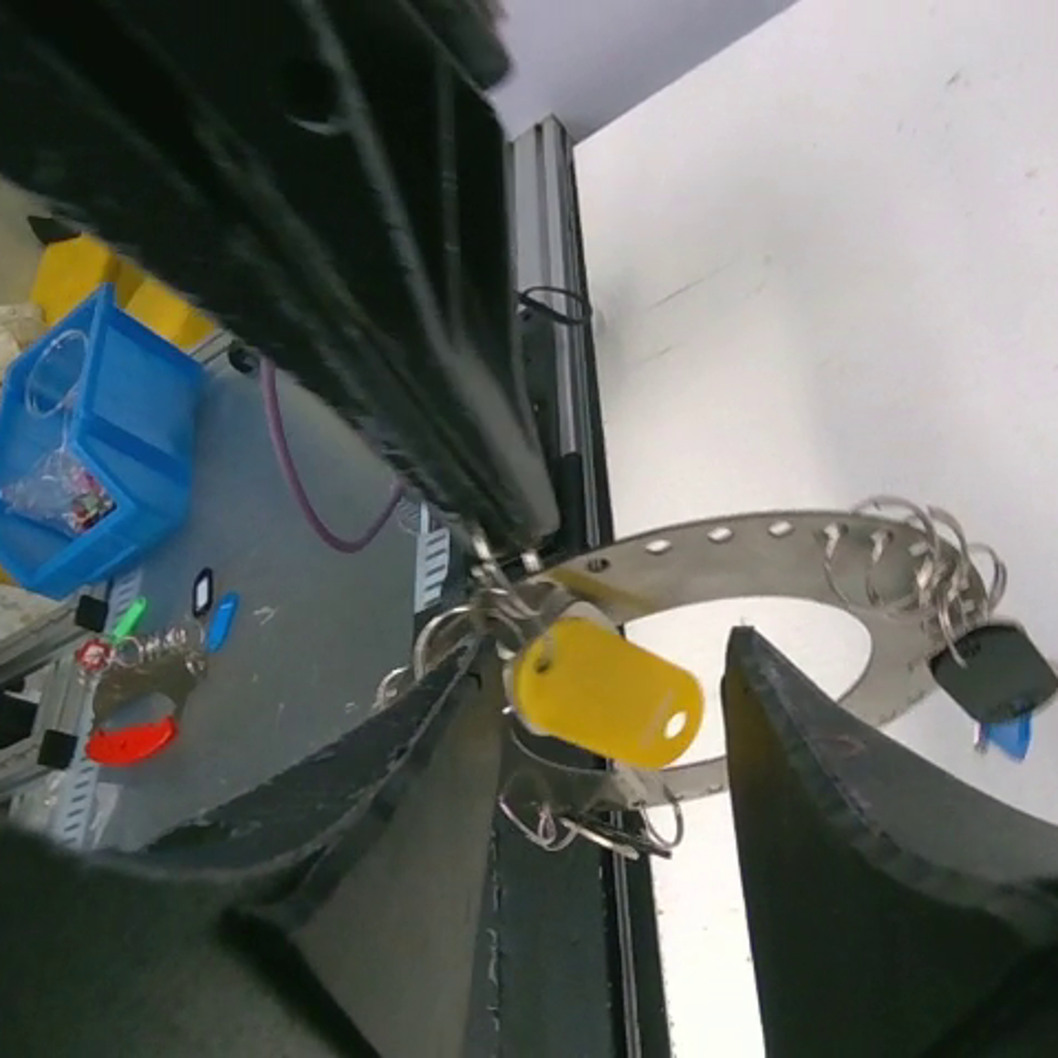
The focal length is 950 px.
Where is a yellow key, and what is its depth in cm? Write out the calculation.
Location: (602, 695)
Edge pixels: (587, 747), (626, 642)
Size in pixels = √((626 − 587)² + (747 − 642)²) = 112 px
Physical size ≈ 2.2 cm
Depth = focal length × physical size ÷ size in pixels = 950 × 2.2 ÷ 112 = 18.7 cm
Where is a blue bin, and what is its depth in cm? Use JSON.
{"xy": [115, 384], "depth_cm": 82.1}
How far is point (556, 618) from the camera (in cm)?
17.1
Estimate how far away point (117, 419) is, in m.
0.806
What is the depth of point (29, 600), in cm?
247.5
